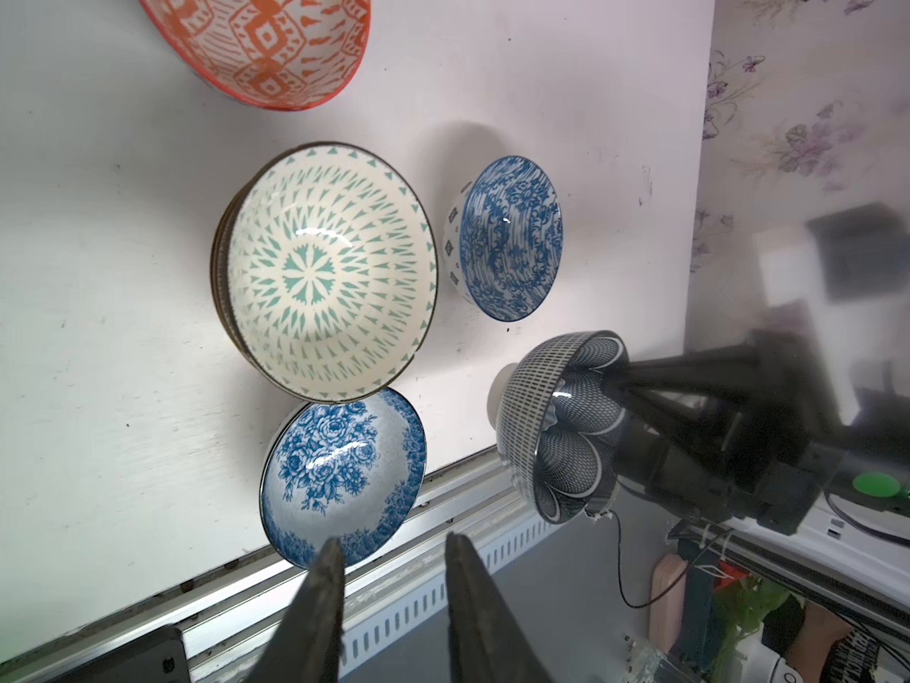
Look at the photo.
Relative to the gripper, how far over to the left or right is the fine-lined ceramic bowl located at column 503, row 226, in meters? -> Right 0.094 m.
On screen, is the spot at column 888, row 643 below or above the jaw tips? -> Below.
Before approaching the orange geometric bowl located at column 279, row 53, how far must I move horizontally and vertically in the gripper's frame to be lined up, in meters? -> Left 0.072 m / up 0.127 m.
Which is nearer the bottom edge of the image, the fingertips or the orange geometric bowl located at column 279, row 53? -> The fingertips.
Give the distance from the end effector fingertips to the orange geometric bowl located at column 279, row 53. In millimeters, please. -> 259 mm.
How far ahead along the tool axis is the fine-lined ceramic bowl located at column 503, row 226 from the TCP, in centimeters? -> 28.8 cm.
